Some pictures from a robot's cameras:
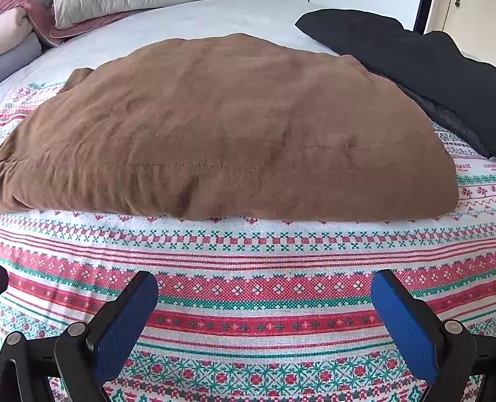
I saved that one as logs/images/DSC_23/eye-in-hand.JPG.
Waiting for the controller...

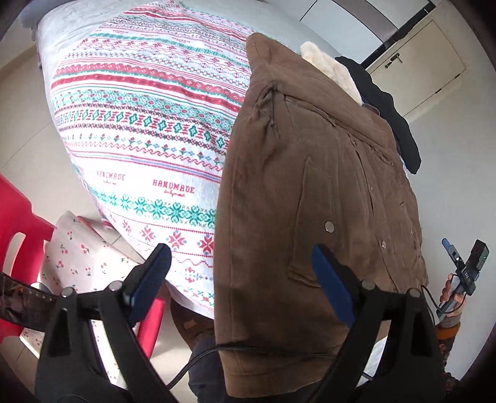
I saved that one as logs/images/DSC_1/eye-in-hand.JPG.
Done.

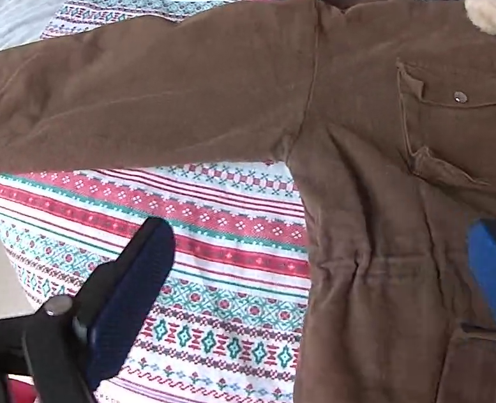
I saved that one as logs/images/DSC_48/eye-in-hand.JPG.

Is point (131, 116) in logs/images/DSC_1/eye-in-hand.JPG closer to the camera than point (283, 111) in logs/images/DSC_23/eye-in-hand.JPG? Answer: Yes
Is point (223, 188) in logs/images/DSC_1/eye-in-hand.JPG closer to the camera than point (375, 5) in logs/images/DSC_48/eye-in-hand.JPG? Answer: Yes
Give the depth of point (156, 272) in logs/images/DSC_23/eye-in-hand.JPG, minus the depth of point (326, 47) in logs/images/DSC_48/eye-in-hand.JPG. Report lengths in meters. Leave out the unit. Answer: -0.162
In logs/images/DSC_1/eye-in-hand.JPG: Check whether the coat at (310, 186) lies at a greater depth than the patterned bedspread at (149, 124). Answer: Yes
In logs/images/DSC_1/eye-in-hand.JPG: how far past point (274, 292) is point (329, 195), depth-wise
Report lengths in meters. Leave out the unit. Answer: 0.075
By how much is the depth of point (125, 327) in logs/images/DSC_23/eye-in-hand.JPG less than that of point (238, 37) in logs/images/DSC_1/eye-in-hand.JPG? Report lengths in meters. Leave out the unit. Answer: 0.283
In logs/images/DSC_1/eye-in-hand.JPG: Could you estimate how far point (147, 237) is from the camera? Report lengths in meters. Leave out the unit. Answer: 0.161
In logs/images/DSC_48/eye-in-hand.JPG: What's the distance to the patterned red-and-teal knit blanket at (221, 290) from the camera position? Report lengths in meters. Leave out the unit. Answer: 0.280
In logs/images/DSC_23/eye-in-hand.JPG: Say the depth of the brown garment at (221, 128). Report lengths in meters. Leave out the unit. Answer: 0.204
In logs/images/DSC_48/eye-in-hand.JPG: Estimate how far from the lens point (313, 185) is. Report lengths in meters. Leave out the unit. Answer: 0.279
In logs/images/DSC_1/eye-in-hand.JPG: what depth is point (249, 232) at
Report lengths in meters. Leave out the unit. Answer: 0.169
